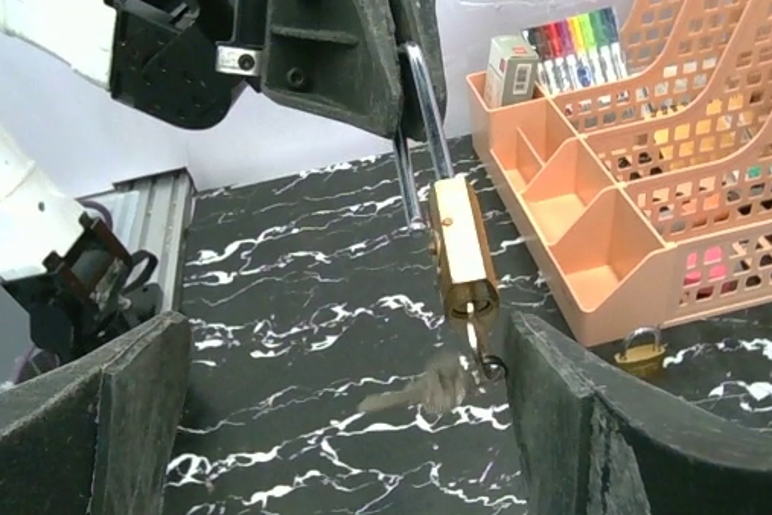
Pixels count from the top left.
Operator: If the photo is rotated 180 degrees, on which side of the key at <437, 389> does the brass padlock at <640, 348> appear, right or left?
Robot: left
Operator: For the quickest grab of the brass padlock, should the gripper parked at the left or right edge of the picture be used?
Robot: right
